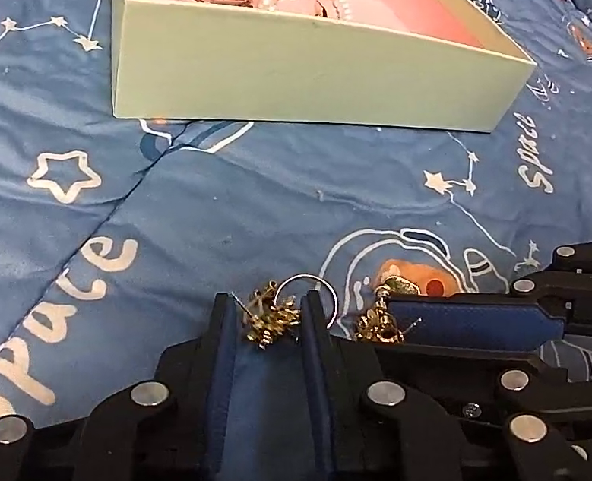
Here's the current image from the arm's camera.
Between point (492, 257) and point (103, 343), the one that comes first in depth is point (103, 343).
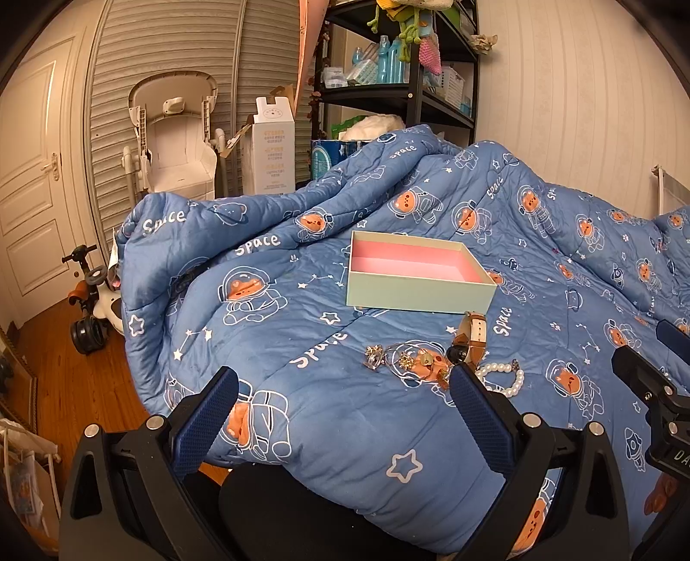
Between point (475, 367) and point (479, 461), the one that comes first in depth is point (479, 461).
